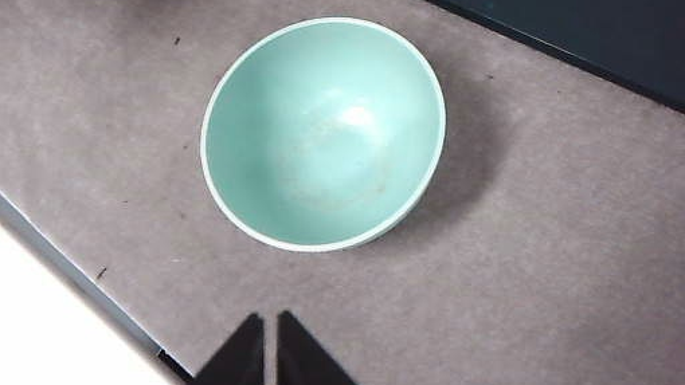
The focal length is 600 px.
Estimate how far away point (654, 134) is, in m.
0.29
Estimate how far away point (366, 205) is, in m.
0.32
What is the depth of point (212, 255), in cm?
34.8
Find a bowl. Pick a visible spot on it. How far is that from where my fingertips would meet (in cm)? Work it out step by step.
Where the fingertips would meet: pixel (272, 332), depth ≈ 12.3 cm
Bowl: pixel (324, 134), depth ≈ 34.5 cm
Forward = object depth − fingertip depth = 34.5 − 12.3 = 22.2 cm
Right of the fingertips ≈ 3.2 cm
Down from the fingertips ≈ -6.0 cm
Straight-line distance = √(forward² + right² + down²) = √(22.2² + 3.2² + (-6.0)²) = 23.2 cm
